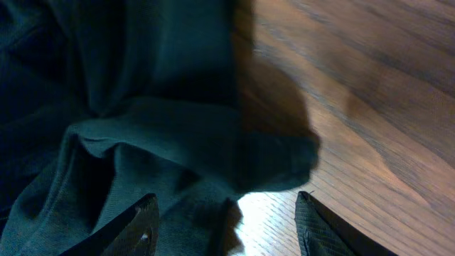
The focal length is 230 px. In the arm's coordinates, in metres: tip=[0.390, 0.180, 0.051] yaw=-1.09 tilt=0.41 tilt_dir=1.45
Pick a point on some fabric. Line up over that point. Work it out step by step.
Fabric: at (121, 131)
Spot straight below the gripper: (247, 177)
Error right in the image ≈ -0.054 m
Error up in the image ≈ 0.029 m
Image right, in the arm's axes = (cos(yaw), sin(yaw)) = (cos(-1.09), sin(-1.09)) = (0.462, -0.887)
Image up, in the arm's axes = (-sin(yaw), cos(yaw)) = (0.887, 0.462)
Move = error right × image right + error up × image up = -0.054 × (0.462, -0.887) + 0.029 × (0.887, 0.462) = (0.001, 0.061) m
Goal = tip + move = (0.390, 0.180) + (0.001, 0.061) = (0.391, 0.241) m
Length of the move = √(0.001² + 0.061²) = 0.061 m
Lined up before the move (within 0.02 m)? 0.061 ≥ 0.02, so no
